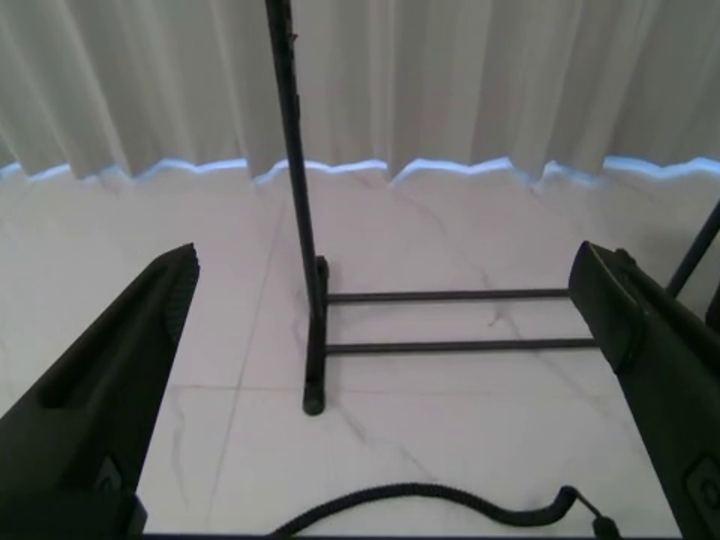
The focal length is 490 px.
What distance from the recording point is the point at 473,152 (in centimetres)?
146.5

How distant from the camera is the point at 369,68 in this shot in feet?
4.342

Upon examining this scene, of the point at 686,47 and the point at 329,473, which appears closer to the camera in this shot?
the point at 329,473

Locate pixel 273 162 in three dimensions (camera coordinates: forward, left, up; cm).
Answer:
(149.4, 26.6, 33.2)

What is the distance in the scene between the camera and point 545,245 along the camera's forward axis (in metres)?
1.256

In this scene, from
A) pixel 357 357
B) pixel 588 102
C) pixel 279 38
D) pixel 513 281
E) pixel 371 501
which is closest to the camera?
pixel 279 38

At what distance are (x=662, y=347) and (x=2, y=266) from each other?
1.464 meters

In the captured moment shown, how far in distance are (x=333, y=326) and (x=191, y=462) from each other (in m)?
0.395

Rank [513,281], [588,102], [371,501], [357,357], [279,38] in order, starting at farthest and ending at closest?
[588,102] → [513,281] → [357,357] → [371,501] → [279,38]

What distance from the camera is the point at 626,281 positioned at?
18.7cm

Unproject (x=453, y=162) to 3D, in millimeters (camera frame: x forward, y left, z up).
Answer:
(1499, -288, 330)

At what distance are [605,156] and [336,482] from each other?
1167mm

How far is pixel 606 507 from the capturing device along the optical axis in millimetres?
783

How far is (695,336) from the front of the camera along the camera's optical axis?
157mm

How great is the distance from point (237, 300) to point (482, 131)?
85.3 cm

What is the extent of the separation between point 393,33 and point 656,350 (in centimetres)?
122.4

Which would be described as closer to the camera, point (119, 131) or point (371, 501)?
point (371, 501)

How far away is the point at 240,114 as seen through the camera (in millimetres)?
1349

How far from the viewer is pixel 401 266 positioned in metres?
1.205

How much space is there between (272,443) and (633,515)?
0.604 metres

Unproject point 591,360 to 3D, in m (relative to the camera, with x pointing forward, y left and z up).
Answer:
(0.990, -0.468, -0.183)

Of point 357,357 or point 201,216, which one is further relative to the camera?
point 201,216

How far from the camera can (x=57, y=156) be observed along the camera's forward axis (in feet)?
4.854
